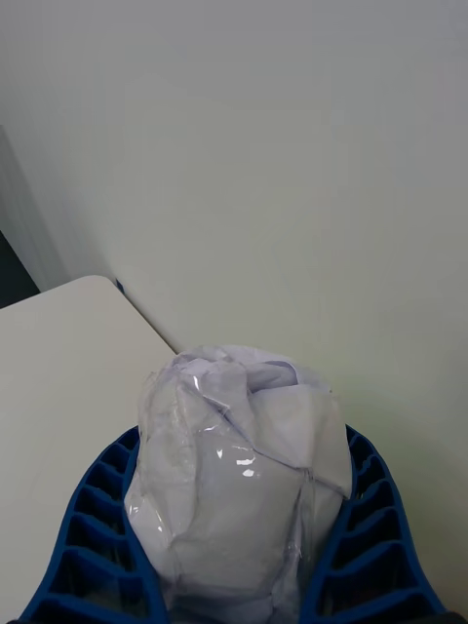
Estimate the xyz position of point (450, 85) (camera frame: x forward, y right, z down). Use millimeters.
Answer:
(163, 95, -99)

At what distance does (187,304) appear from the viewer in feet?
1.565

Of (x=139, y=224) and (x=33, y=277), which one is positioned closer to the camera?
(x=139, y=224)

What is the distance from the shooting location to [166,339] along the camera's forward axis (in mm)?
594

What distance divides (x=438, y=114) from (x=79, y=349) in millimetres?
517

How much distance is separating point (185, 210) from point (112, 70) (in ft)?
0.530

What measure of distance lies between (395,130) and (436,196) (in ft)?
0.128

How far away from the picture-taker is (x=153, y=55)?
1.047 feet

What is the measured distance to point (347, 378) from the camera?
0.296 meters

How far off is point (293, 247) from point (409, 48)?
13.7 cm

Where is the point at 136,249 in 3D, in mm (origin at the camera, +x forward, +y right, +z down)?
(538, -130, -92)

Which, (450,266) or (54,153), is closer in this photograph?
(450,266)

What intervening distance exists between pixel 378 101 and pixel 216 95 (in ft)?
0.443

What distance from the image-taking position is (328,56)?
0.656 feet

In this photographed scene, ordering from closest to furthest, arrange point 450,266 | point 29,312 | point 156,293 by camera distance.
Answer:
point 450,266
point 156,293
point 29,312

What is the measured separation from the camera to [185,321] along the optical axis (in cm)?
50.4

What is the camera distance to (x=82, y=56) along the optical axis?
0.425 m

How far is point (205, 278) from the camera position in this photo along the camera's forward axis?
413 millimetres

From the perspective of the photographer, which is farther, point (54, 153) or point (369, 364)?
point (54, 153)

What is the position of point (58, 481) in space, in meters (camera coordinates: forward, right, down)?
(0.420, -0.189, 0.184)

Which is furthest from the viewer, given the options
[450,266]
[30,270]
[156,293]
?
[30,270]

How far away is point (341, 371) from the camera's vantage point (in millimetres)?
298

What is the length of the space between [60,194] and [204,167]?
52.9 cm
